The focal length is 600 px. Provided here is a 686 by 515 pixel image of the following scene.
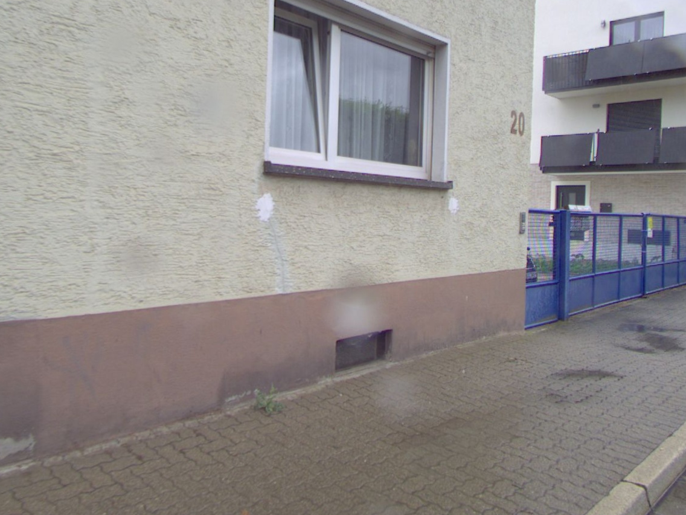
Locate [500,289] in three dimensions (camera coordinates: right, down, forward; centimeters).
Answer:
(178, 34, 710)

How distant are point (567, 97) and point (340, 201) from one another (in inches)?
837

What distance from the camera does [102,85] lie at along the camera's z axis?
128 inches

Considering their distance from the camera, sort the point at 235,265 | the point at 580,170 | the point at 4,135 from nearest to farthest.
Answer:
the point at 4,135
the point at 235,265
the point at 580,170

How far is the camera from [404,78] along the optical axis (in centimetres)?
640

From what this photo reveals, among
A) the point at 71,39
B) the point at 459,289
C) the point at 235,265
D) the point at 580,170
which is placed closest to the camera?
the point at 71,39

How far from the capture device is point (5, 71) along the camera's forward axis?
284 cm

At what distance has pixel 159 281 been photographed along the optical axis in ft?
11.8

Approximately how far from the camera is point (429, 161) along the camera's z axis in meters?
6.26

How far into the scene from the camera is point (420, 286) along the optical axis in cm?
584

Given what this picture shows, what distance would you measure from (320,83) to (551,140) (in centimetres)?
1919

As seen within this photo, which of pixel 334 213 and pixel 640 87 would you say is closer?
pixel 334 213

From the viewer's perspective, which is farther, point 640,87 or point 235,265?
point 640,87

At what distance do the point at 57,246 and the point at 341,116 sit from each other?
3187mm

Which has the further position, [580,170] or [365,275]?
[580,170]

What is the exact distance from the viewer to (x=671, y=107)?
840 inches

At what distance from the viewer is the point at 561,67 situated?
2235cm

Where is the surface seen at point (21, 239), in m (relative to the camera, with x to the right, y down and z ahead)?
(-1.66, -0.09, 2.96)

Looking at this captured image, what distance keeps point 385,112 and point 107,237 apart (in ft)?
11.7

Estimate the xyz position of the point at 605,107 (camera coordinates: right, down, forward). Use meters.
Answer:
(9.60, -5.30, 22.72)

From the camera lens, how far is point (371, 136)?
596 centimetres

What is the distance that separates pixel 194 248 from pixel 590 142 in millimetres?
20575

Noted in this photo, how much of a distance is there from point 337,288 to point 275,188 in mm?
1035
